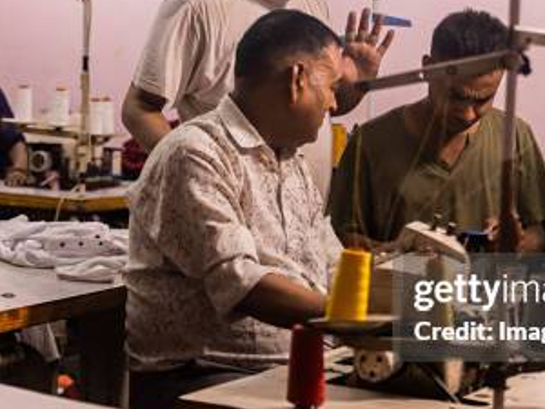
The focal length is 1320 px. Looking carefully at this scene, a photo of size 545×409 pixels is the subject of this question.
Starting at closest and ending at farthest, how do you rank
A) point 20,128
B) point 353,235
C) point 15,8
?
point 353,235 → point 20,128 → point 15,8

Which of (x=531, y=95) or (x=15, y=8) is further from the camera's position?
(x=15, y=8)

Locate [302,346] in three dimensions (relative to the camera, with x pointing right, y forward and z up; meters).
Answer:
(0.05, 2.16, -0.23)

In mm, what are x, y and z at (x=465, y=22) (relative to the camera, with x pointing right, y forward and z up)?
(520, 3538, 488)

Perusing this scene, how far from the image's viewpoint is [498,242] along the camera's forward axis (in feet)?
6.94

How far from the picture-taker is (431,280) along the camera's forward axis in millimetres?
2313

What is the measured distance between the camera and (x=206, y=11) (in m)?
3.58

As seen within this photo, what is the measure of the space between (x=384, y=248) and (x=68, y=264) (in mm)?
1201

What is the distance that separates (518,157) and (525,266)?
2.94 feet

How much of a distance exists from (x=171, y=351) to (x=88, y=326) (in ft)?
2.53

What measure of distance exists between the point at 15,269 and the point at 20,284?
0.22 metres

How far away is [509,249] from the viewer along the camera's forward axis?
82.2 inches

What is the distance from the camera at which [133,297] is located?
284 centimetres

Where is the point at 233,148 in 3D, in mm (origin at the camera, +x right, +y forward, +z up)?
(-82, 2777, 118)

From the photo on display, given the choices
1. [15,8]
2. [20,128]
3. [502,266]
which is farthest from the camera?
[15,8]

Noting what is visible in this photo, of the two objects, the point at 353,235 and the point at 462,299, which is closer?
the point at 462,299

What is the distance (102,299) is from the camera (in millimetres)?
3369

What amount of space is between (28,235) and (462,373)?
1.89 m

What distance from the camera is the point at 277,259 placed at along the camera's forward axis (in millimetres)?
2762

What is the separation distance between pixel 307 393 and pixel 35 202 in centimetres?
354

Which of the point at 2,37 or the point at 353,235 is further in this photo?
the point at 2,37

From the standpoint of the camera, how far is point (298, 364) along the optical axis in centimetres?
215

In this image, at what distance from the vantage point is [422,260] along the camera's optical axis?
2.38m
